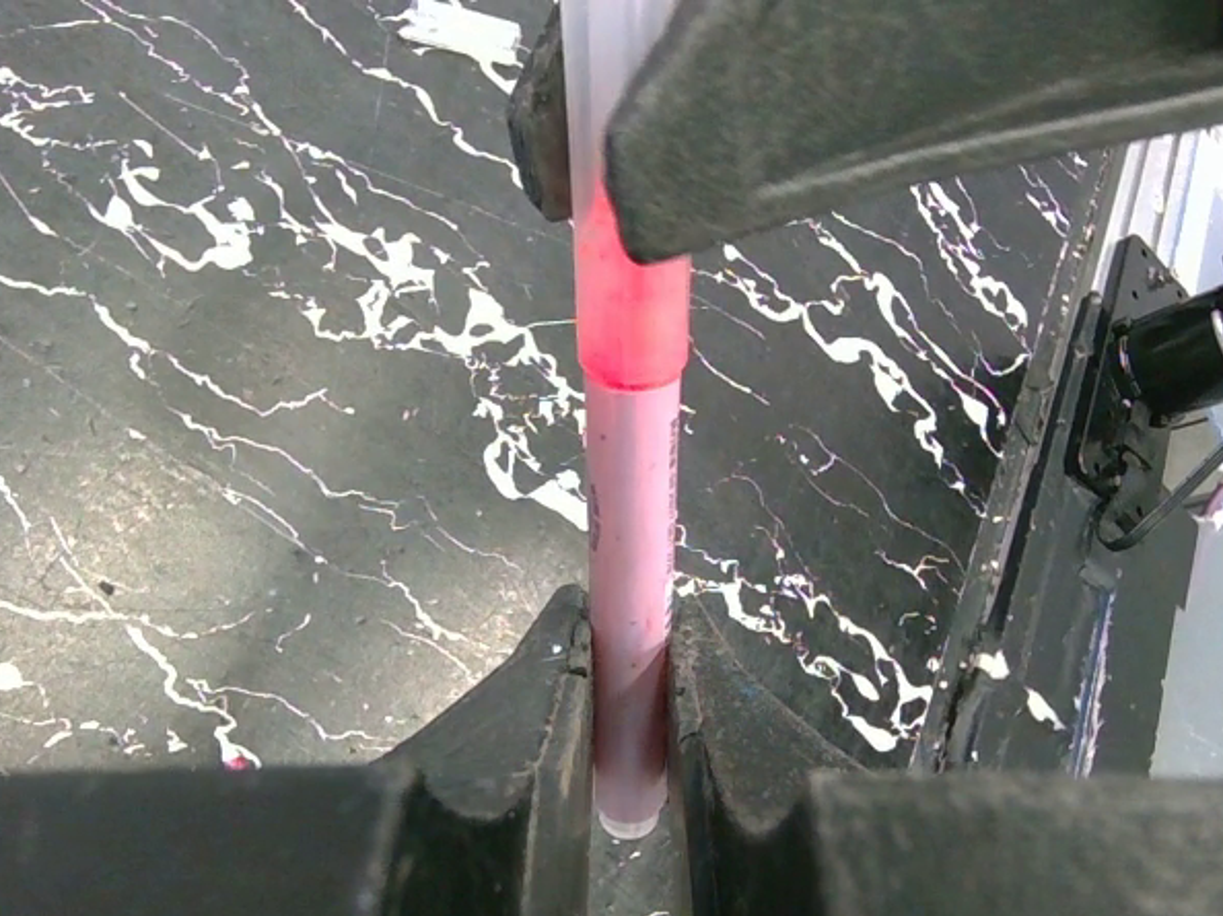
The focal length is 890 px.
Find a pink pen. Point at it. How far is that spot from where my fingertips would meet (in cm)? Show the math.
Where the fingertips would meet: at (630, 609), depth ≈ 14.9 cm
Pink pen: at (633, 297), depth ≈ 8.5 cm
Forward = object depth - fingertip depth = 8.5 - 14.9 = -6.4 cm
Right of the fingertips ≈ 0.1 cm
Down from the fingertips ≈ -3.7 cm
Distance = sqrt(forward^2 + right^2 + down^2) = sqrt((-6.4)^2 + 0.1^2 + (-3.7)^2) = 7.4 cm
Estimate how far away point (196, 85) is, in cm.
27.5
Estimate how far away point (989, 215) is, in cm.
49.2
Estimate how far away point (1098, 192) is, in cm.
56.8
